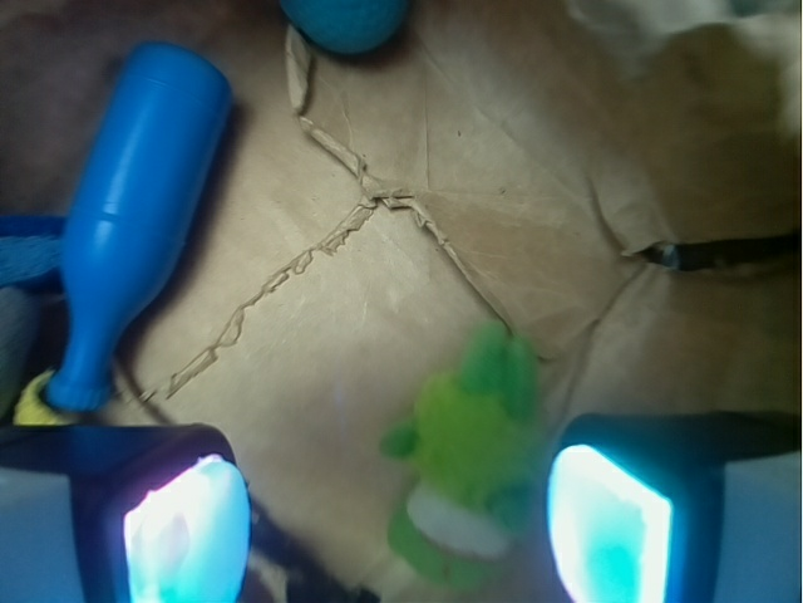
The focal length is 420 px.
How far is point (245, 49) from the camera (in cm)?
13.9
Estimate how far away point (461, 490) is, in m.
0.109
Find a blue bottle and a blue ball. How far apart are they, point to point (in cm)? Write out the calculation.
Blue bottle: at (157, 141), depth: about 11.5 cm
Blue ball: at (344, 25), depth: about 12.1 cm
Gap across the image: about 6.5 cm
Depth gap = 12.1 - 11.5 = 0.6 cm
Straight-line distance = sqrt(gap across the image^2 + depth gap^2) = sqrt(6.5^2 + 0.6^2) = 6.5 cm
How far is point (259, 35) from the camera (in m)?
0.139
